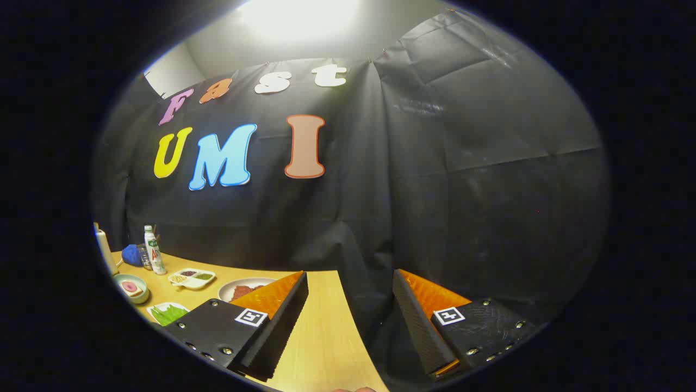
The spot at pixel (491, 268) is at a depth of 39.8 centimetres.
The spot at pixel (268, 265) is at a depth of 62.5 centimetres.
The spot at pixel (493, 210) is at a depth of 41.6 centimetres.
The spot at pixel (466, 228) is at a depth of 48.1 centimetres.
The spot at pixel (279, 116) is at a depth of 63.8 centimetres.
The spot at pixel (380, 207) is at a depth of 65.2 centimetres.
